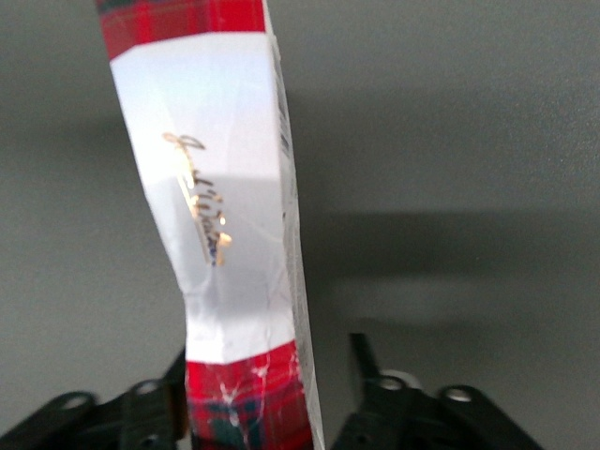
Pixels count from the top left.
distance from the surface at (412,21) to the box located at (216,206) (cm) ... 15.7
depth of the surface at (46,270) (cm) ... 19.8
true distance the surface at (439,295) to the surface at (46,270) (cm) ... 21.1
